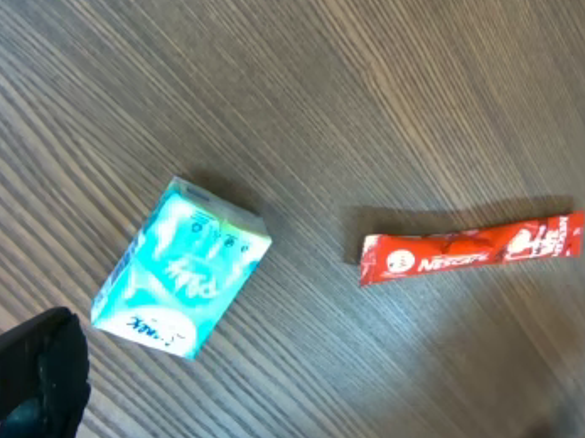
Need depth of the packet at <201, 241> from the camera. Use cm. Format: JSON
Answer: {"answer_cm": 24.4}
I'm curious how wide the packet at <201, 241> is. Use cm. Format: JSON
Answer: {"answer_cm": 5.3}
what length is the packet at <201, 241>
Use cm. Format: JSON
Answer: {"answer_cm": 7.4}
